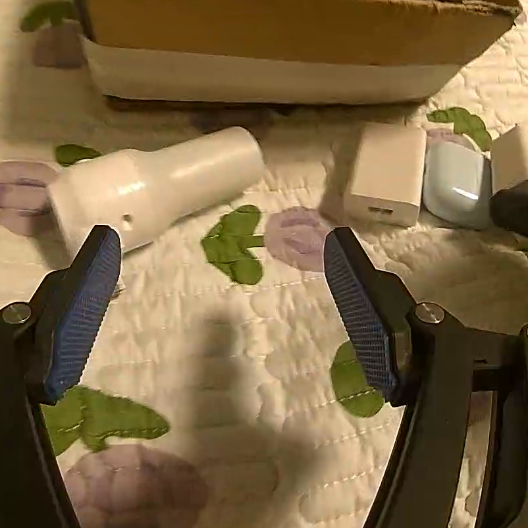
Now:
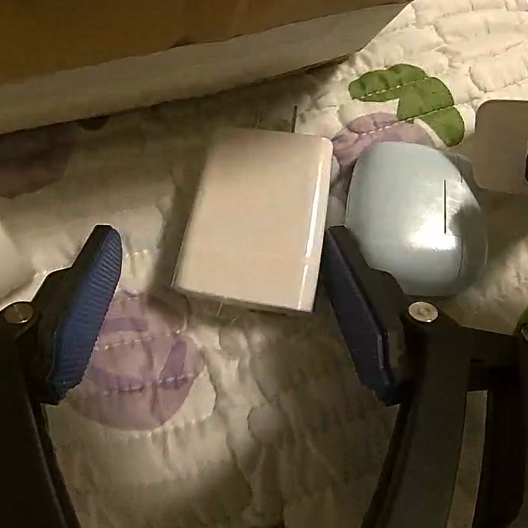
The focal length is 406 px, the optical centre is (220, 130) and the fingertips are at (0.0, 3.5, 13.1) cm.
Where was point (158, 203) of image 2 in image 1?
[324, 161]
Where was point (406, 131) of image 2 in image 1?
[458, 138]
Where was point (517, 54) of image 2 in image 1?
[526, 109]
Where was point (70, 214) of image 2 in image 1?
[271, 160]
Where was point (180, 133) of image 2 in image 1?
[335, 125]
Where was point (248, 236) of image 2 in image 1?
[384, 173]
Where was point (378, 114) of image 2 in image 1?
[443, 128]
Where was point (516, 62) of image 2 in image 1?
[525, 113]
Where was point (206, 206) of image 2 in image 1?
[363, 157]
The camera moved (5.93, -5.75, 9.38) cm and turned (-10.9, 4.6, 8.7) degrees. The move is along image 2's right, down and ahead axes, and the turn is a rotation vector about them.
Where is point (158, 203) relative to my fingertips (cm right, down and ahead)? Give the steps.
Same point in image 1: (324, 161)
Lens distortion: small
With the camera's turn undone = (324, 161) rotated by (10.9, -4.6, -8.7) degrees = (288, 70)
Shift in y = 70 - 203 = -133 px
Pixels from centre = 70 - 130 = -60 px
Depth = (focal length * move down - pixels from centre * move ahead) / shift = (406 * (-5.75) - (-60) * 9.38) / (-133) = (-2334.5 - (-562.8)) / (-133) = -1771.7 / (-133) = 13.3 cm
Right of the camera = (x - centre x) * depth / focal length = (158 - 220) * 13.3 / 406 = -2.0 cm
Down from the camera = (y - centre y) * depth / focal length = (203 - 130) * 13.3 / 406 = 2.4 cm
Offset = (right, down, depth) - fingertips = (-2.0, 2.4, 13.3) - (0.0, 3.5, 13.1) = (-2.0, -1.1, 0.2) cm
Between the fingers? maybe
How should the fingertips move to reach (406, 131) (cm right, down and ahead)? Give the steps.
Same point in image 1: (458, 138)
Lens distortion: noticeable, but triangulation still works here
With the camera's turn undone = (458, 138) rotated by (10.9, -4.6, -8.7) degrees = (414, 28)
Shift in y = 28 - 131 = -103 px
Pixels from centre = 28 - 130 = -102 px
Depth = (focal length * move down - pixels from centre * move ahead) / shift = (406 * (-5.75) - (-102) * 9.38) / (-103) = (-2334.5 - (-956.76)) / (-103) = -1377.74 / (-103) = 13.4 cm
Right of the camera ~ 6.6 cm
Down from the camera ~ 0.0 cm
Offset = (right, down, depth) - fingertips = (6.6, 0.0, 13.4) - (0.0, 3.5, 13.1) = (6.6, -3.5, 0.3) cm
Between the fingers? no
